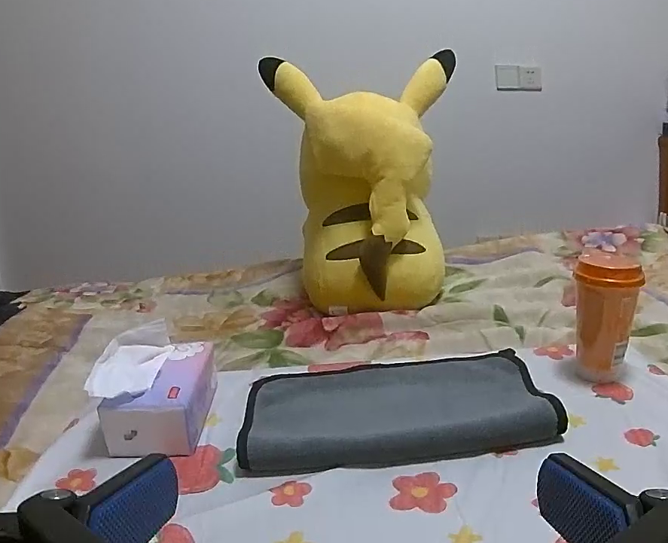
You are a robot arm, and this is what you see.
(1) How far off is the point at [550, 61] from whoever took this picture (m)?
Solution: 1.78
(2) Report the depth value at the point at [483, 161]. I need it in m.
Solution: 1.88
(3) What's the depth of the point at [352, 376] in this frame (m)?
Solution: 0.62
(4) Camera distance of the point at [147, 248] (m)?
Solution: 1.88
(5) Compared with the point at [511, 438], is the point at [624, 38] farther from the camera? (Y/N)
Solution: Y.
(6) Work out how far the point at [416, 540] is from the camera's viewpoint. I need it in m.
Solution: 0.37
